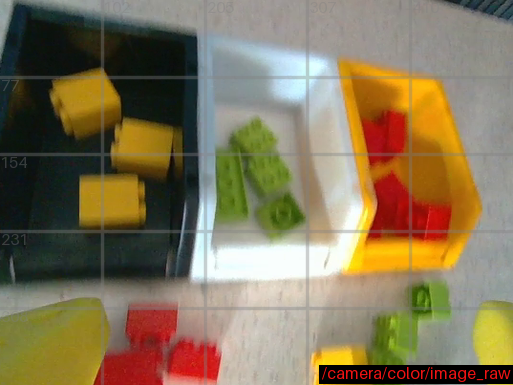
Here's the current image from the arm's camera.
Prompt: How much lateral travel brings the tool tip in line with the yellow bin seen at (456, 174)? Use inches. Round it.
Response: right: 6 in

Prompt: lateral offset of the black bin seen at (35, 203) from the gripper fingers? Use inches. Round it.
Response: left: 7 in

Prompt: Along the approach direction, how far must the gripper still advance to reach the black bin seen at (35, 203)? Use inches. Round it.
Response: approx. 6 in

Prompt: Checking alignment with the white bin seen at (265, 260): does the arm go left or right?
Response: left

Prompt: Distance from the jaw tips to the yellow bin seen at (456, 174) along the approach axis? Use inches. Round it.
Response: approx. 9 in

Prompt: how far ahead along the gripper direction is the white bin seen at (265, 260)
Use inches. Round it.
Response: approx. 6 in

